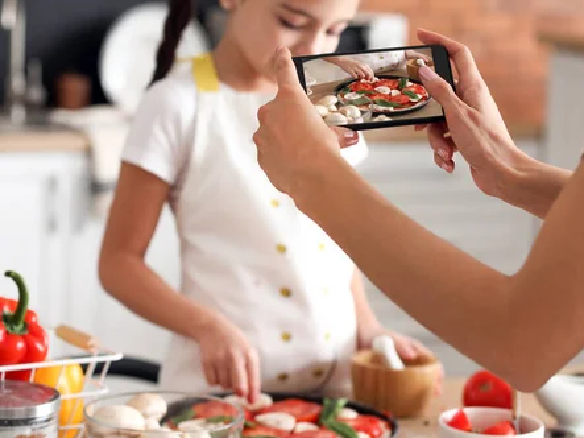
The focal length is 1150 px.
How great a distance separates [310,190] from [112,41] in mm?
3103

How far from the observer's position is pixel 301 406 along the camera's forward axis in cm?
149

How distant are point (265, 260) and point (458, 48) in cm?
62

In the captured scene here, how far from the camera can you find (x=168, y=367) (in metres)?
1.80

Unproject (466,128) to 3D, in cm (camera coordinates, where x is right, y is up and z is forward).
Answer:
(18, 9, 117)

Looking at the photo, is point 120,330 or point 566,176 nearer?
point 566,176

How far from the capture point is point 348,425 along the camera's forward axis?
1428 mm

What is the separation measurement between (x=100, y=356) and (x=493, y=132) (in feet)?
1.75

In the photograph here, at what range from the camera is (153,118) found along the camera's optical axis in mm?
1719

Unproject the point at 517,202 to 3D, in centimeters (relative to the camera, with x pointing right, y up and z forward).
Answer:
(22, 2, 114)

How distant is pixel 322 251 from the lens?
178cm

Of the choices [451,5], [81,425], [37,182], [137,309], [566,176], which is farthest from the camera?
[451,5]

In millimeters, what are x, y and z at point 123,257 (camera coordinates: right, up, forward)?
(-248, -57, 1690)

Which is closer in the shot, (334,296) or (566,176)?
(566,176)

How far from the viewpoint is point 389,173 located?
3690 mm

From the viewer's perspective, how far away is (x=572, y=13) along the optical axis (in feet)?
14.4

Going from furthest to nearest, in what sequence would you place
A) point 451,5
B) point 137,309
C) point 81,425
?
point 451,5 → point 137,309 → point 81,425

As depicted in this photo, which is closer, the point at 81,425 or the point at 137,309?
the point at 81,425

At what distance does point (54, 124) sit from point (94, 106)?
352 mm

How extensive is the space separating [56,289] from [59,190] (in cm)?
30

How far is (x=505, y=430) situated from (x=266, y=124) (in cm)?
53

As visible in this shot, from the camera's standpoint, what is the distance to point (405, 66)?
1177 millimetres

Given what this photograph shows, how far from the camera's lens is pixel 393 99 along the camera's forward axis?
3.72 ft
